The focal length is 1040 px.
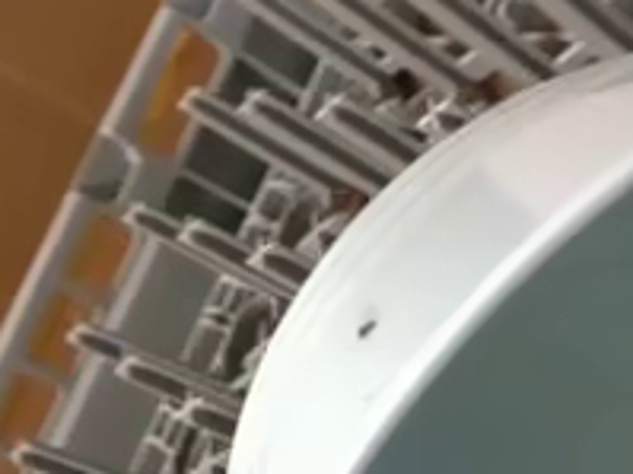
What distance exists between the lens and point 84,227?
0.469 metres

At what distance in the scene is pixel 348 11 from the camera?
399 millimetres

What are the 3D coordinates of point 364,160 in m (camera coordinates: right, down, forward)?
(0.019, -0.032, 0.430)

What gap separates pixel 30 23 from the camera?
2.087 ft

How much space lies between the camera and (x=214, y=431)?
0.442 meters

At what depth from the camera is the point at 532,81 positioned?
1.223 ft

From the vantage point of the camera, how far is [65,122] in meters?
0.656

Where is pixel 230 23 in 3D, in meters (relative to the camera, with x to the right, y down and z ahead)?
(-0.041, -0.101, 0.485)

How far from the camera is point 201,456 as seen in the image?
44.3cm

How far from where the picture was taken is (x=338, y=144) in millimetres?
428

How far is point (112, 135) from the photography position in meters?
0.473

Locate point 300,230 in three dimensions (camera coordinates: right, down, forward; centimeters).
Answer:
(-0.8, -0.3, 47.6)
